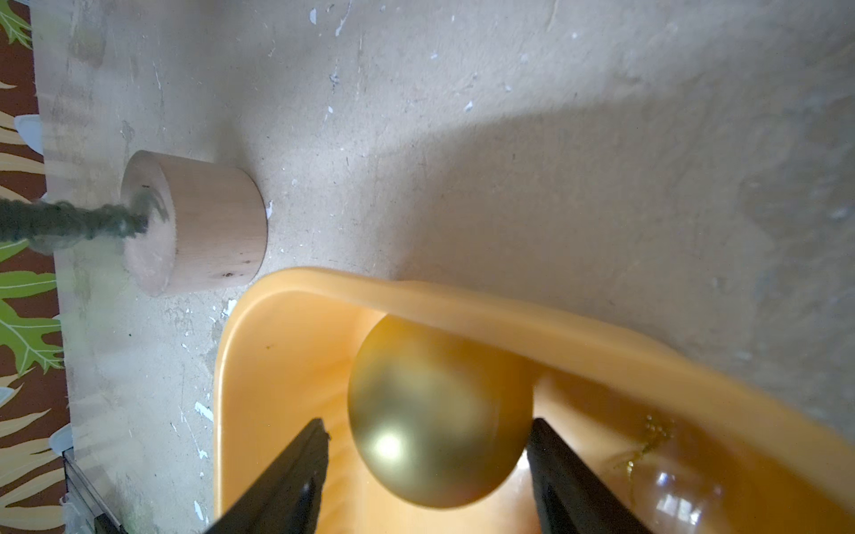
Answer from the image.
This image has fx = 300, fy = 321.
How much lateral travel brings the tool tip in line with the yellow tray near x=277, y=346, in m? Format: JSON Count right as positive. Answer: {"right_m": -0.055}
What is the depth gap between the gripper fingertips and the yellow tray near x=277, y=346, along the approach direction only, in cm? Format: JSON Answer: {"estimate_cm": 2.3}
